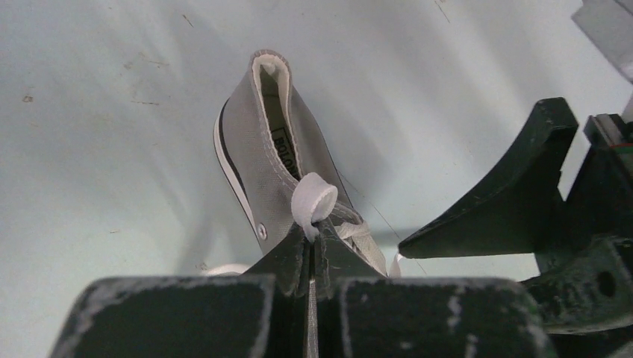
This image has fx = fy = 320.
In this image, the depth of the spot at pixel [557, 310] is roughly 112 mm.
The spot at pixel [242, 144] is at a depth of 177 mm.
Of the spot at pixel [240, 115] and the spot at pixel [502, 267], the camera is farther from the spot at pixel [502, 267].
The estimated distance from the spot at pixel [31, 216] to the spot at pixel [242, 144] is 115 mm.
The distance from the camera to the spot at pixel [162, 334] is 31 mm.
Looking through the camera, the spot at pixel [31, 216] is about 166 mm away.
